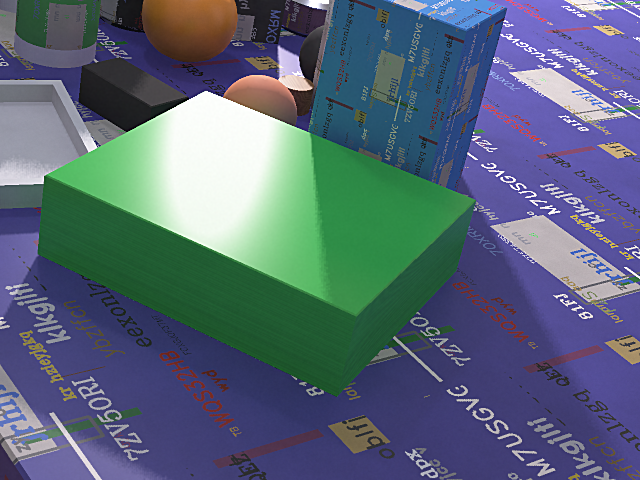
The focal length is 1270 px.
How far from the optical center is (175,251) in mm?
713

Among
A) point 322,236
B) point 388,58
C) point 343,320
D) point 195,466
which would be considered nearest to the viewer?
point 195,466

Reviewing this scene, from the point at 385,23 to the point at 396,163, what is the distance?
93mm

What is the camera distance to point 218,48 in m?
1.03

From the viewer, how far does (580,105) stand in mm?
1134

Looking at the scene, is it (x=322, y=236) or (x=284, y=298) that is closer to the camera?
(x=284, y=298)

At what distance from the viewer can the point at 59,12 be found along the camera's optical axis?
973 millimetres

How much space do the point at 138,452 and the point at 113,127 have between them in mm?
356

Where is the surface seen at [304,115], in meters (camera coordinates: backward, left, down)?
(-1.007, 0.012, -0.098)

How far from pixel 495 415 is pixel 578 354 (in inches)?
3.81

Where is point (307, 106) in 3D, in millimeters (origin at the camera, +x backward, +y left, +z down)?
(-1004, 10, -105)

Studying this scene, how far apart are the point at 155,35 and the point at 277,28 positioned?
135 mm

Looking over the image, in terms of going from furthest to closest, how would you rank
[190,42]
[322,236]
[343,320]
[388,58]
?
[190,42] → [388,58] → [322,236] → [343,320]

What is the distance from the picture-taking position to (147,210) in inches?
28.50

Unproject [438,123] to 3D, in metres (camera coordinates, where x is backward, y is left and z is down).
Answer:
(-0.812, -0.076, -0.074)

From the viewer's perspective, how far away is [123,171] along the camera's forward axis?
758 mm

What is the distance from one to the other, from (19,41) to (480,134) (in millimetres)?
375

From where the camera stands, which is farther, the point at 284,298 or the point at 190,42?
the point at 190,42

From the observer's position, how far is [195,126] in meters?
0.83

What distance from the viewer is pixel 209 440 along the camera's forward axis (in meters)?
0.65

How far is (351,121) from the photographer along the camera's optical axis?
0.84 m

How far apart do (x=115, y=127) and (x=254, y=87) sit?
109 millimetres

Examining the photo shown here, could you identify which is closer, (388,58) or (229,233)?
(229,233)
